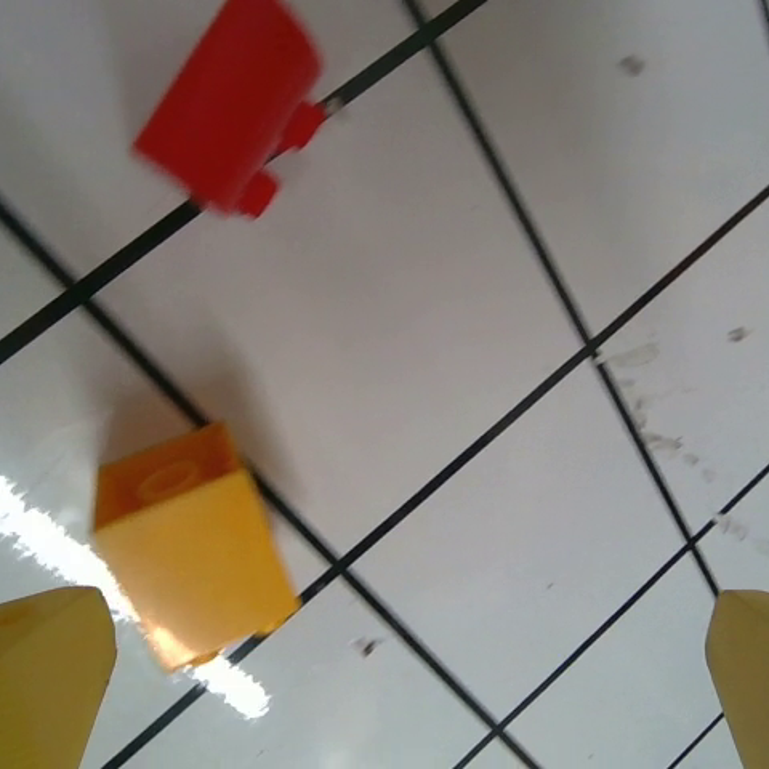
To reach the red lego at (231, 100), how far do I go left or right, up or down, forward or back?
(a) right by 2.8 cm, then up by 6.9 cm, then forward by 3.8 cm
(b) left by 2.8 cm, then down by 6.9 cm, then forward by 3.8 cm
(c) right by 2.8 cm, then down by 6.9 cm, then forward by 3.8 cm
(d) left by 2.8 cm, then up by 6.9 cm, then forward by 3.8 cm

(d) left by 2.8 cm, then up by 6.9 cm, then forward by 3.8 cm

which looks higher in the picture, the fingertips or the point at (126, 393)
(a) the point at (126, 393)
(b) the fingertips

(a) the point at (126, 393)

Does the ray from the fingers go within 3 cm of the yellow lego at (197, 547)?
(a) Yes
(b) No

(b) No

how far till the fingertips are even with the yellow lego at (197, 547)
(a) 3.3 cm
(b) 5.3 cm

(a) 3.3 cm

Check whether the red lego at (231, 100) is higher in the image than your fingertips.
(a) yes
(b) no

(a) yes

